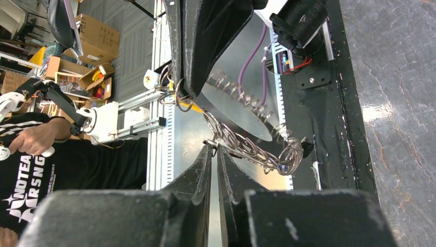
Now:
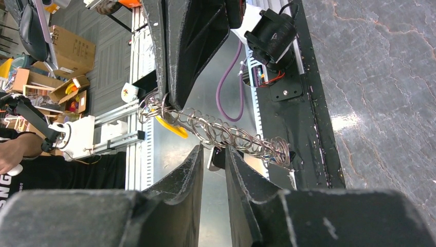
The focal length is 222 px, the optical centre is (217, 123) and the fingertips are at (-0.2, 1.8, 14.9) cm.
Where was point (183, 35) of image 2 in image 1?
[200, 15]
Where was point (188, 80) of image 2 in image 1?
[206, 65]
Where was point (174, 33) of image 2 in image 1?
[191, 14]
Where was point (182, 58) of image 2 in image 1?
[199, 41]
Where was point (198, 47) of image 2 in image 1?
[217, 30]
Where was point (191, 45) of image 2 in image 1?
[209, 27]
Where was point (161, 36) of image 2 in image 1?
[177, 16]
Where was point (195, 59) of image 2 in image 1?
[214, 43]
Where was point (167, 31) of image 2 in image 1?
[184, 11]
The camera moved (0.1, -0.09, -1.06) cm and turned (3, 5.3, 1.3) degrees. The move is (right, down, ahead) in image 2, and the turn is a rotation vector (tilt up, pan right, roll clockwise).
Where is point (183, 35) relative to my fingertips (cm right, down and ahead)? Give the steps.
In image 1: (200, 15)
Lens distortion: small
With the camera's turn undone = (200, 15) rotated by (-3, -5.3, -1.3) degrees = (177, 29)
Parallax in x = 177 - 183 = -6 px, too small to triangulate
Depth: about 13.3 cm
Right of the camera = (x - centre x) * depth / focal length = (183 - 217) * 13.3 / 222 = -2.0 cm
Down from the camera = (y - centre y) * depth / focal length = (35 - 123) * 13.3 / 222 = -5.3 cm
Offset = (right, down, depth) - fingertips = (-2.0, -5.3, 13.3) - (-0.2, 1.8, 14.9) = (-1.8, -7.1, -1.6) cm
Would closing now pinch that exact spot? no
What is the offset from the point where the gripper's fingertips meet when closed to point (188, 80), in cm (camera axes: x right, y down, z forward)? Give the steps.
In image 1: (206, 65)
Lens distortion: small
With the camera's turn undone = (206, 65) rotated by (-3, -5.3, -1.3) degrees = (184, 77)
Parallax in x = 184 - 188 = -4 px, too small to triangulate
Depth: about 15.2 cm
Right of the camera = (x - centre x) * depth / focal length = (188 - 217) * 15.2 / 222 = -2.0 cm
Down from the camera = (y - centre y) * depth / focal length = (80 - 123) * 15.2 / 222 = -2.9 cm
Offset = (right, down, depth) - fingertips = (-2.0, -2.9, 15.2) - (-0.2, 1.8, 14.9) = (-1.8, -4.7, 0.3) cm
Would closing now pinch that exact spot? no
